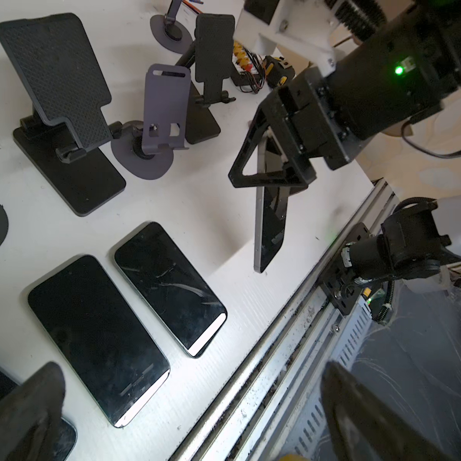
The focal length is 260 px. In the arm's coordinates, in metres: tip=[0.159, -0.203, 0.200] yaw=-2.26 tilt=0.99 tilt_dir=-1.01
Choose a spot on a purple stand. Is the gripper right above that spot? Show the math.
Purple stand: at (164, 115)
Spot straight below the gripper: (105, 370)
Offset right in the picture ≈ 0.018 m
Offset up in the picture ≈ 0.240 m
Picture right, in the arm's axes = (cos(yaw), sin(yaw)) = (cos(-2.26), sin(-2.26)) = (-0.636, -0.772)
Picture up, in the arm's axes = (-sin(yaw), cos(yaw)) = (0.772, -0.636)
Move = offset right × picture right + offset up × picture up = 0.018 × (-0.636, -0.772) + 0.240 × (0.772, -0.636) = (0.174, -0.167) m
Goal = tip + move = (0.159, -0.203) + (0.174, -0.167) = (0.333, -0.370) m
Distance to move = √(0.174² + (-0.167)²) = 0.241 m
Lined up (within 0.02 m)? 0.241 ≥ 0.02, so no
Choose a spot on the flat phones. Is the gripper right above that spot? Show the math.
Flat phones: at (97, 339)
Spot straight below the gripper: (105, 370)
Offset right in the picture ≈ -0.012 m
Offset up in the picture ≈ 0.025 m
Picture right, in the arm's axes = (cos(yaw), sin(yaw)) = (cos(-2.26), sin(-2.26)) = (-0.636, -0.772)
Picture up, in the arm's axes = (-sin(yaw), cos(yaw)) = (0.772, -0.636)
Move = offset right × picture right + offset up × picture up = -0.012 × (-0.636, -0.772) + 0.025 × (0.772, -0.636) = (0.027, -0.007) m
Goal = tip + move = (0.159, -0.203) + (0.027, -0.007) = (0.186, -0.210) m
Distance to move = √(0.027² + (-0.007)²) = 0.028 m
Lined up (within 0.02 m)? 0.028 ≥ 0.02, so no
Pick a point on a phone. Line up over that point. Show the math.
Phone: at (270, 228)
Spot straight below the gripper: (105, 370)
Offset right in the picture ≈ 0.129 m
Offset up in the picture ≈ 0.120 m
Picture right, in the arm's axes = (cos(yaw), sin(yaw)) = (cos(-2.26), sin(-2.26)) = (-0.636, -0.772)
Picture up, in the arm's axes = (-sin(yaw), cos(yaw)) = (0.772, -0.636)
Move = offset right × picture right + offset up × picture up = 0.129 × (-0.636, -0.772) + 0.120 × (0.772, -0.636) = (0.011, -0.176) m
Goal = tip + move = (0.159, -0.203) + (0.011, -0.176) = (0.170, -0.379) m
Distance to move = √(0.011² + (-0.176)²) = 0.176 m
Lined up before the move (within 0.02 m)? 0.176 ≥ 0.02, so no
